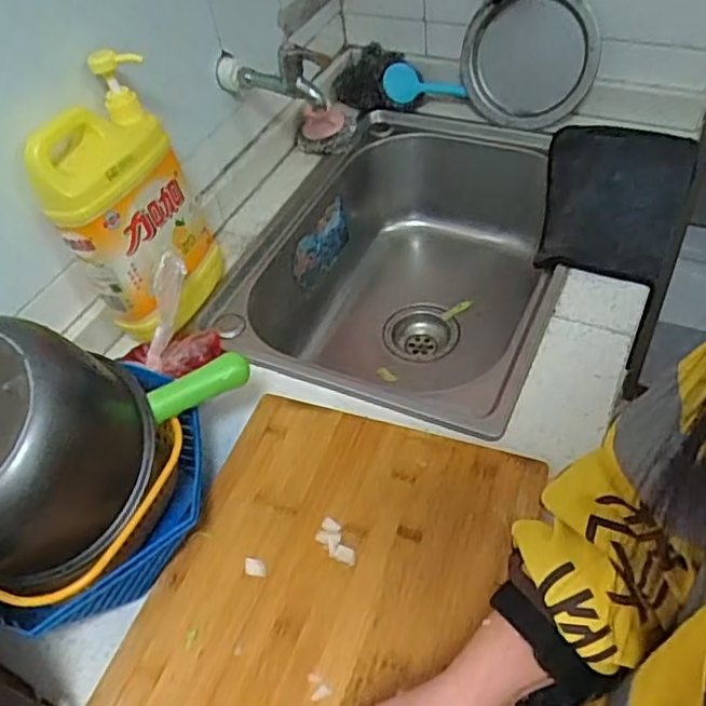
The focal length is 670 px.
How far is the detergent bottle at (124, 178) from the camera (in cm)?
70.5
